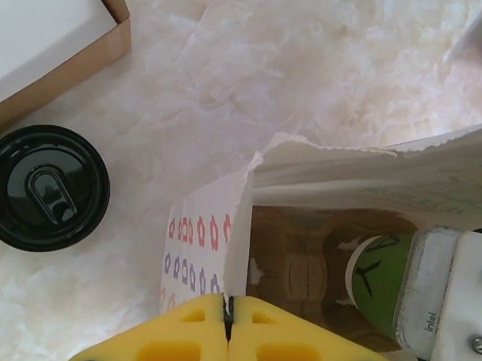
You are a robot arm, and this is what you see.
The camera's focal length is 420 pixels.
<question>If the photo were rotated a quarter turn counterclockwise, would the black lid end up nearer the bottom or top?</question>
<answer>Bottom.</answer>
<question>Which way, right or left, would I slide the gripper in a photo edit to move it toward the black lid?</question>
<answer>Left.</answer>
